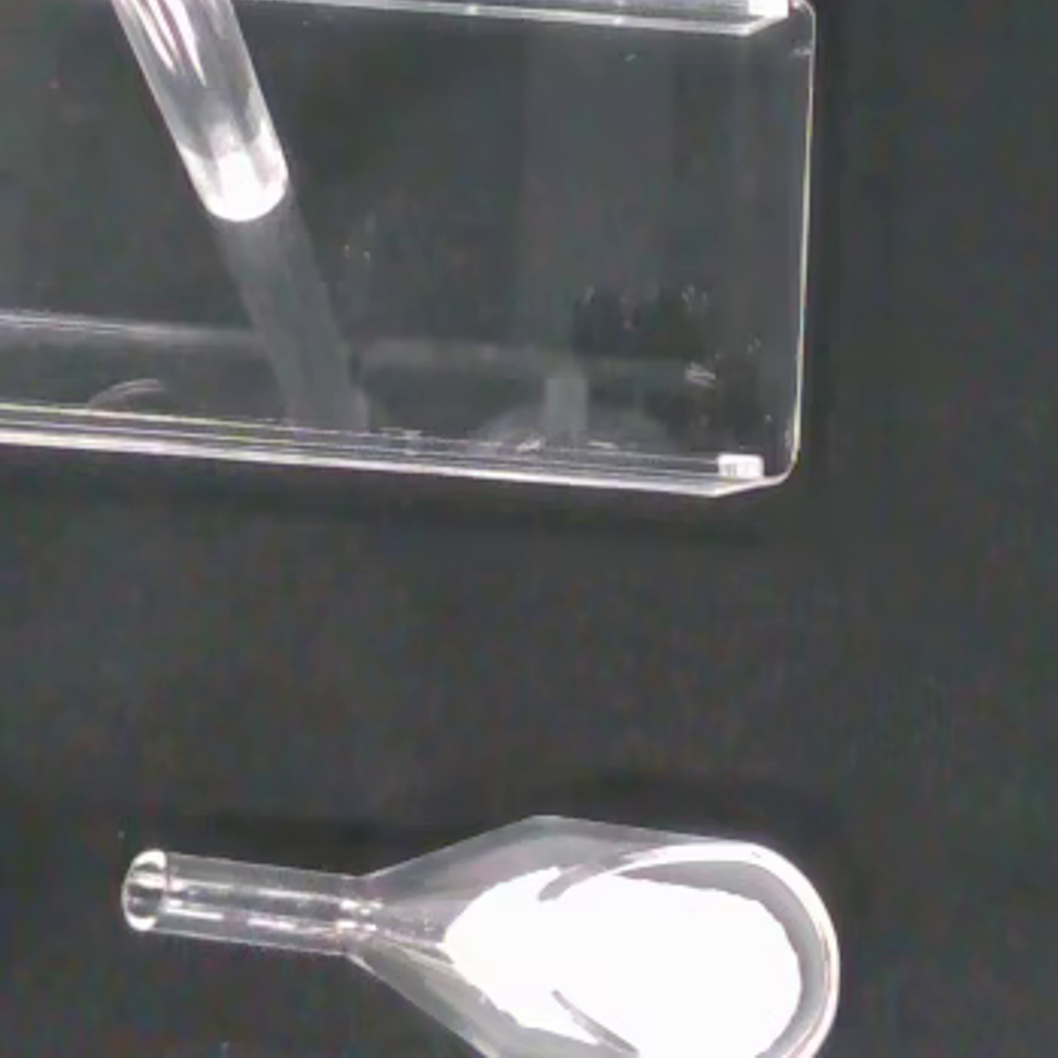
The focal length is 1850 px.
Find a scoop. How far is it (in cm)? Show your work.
Pixel: (571, 953)
Endpoints: (177, 936), (838, 936)
Span in pixels = 838 - 177 = 661 px
True span ~ 10.0 cm
Depth = focal length * true span / span in pixels = 1850 * 10.0 / 661 = 28.0 cm
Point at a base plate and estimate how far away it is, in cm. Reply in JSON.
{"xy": [601, 207], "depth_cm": 33.0}
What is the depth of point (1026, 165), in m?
0.334
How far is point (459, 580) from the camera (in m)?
0.305
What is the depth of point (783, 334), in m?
0.321
